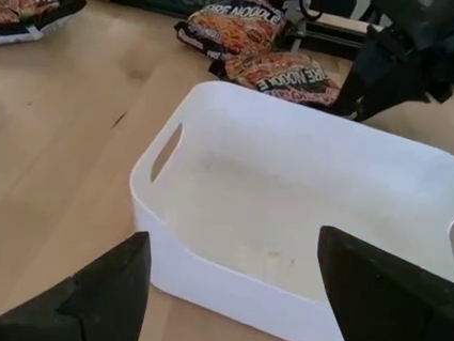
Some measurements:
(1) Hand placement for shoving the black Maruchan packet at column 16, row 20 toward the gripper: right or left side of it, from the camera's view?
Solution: left
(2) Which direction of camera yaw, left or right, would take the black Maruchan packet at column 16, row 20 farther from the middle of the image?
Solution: right
